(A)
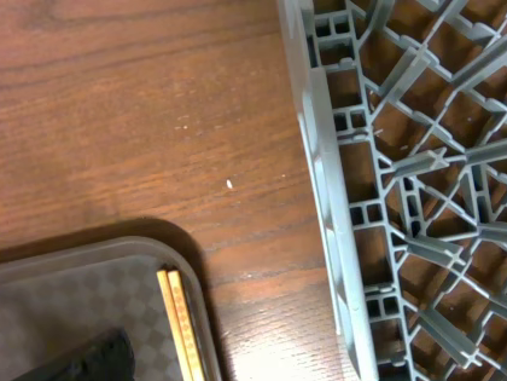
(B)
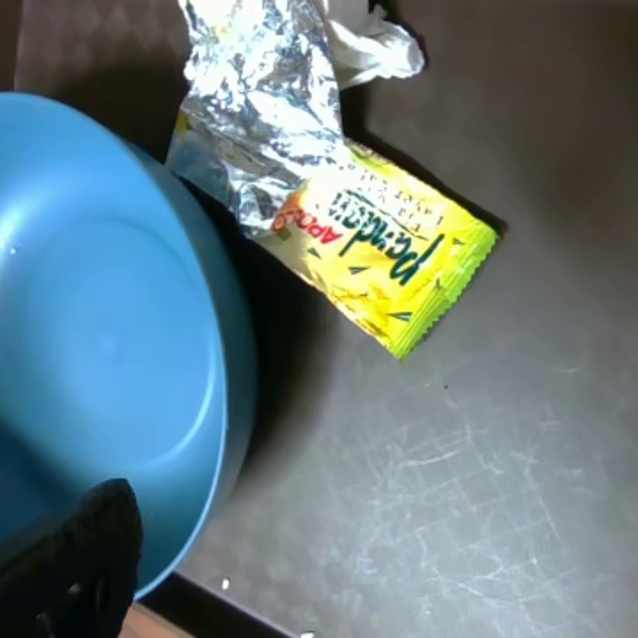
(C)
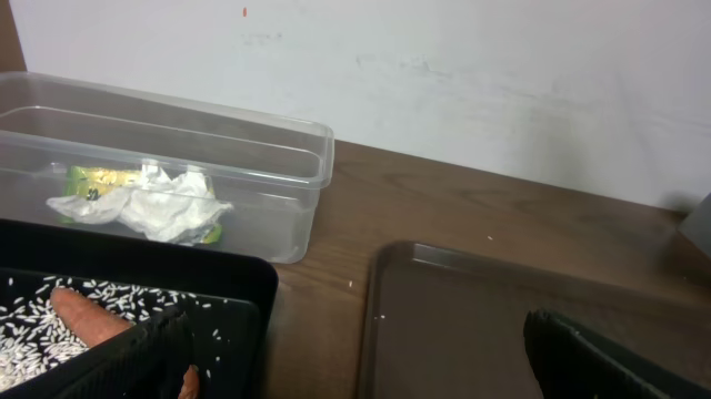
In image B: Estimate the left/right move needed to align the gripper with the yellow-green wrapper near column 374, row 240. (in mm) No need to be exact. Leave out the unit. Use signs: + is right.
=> -12
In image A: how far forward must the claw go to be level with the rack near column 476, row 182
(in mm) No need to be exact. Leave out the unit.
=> 196
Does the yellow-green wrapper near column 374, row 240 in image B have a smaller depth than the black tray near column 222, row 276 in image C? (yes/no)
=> yes
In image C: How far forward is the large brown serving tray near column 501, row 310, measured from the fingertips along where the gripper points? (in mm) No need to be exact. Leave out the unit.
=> 192
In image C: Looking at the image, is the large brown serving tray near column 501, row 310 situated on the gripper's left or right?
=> right
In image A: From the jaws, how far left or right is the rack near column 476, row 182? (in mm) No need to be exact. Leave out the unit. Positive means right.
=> +116
